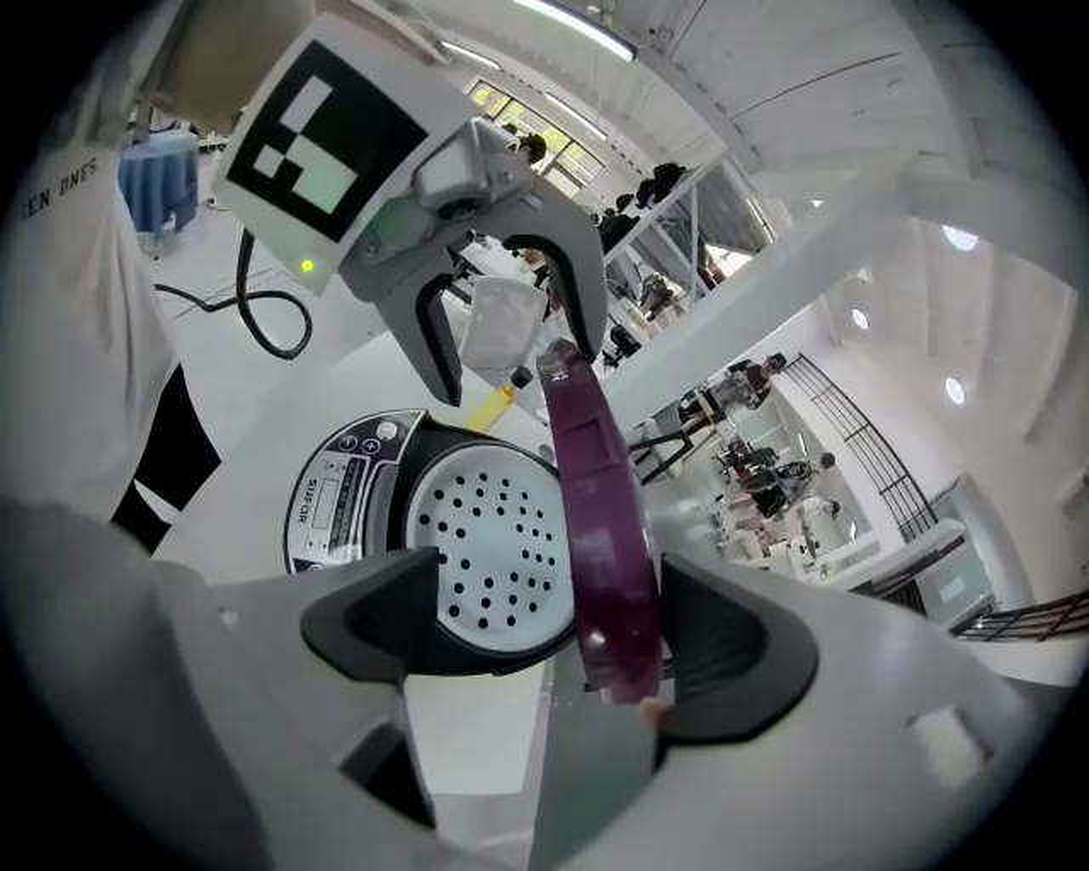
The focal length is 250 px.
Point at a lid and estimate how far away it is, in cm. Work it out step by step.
Position in the image: (604, 528)
Edge pixels: (568, 525), (643, 514)
Apparent span = √((643 − 568)² + (525 − 514)²) = 76 px
Real span ≈ 3.1 cm
Distance from the camera = focal length × real span / apparent span = 250 × 3.1 / 76 = 10.2 cm
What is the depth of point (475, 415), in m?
0.498
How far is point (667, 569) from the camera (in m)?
0.078
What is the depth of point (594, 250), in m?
0.113
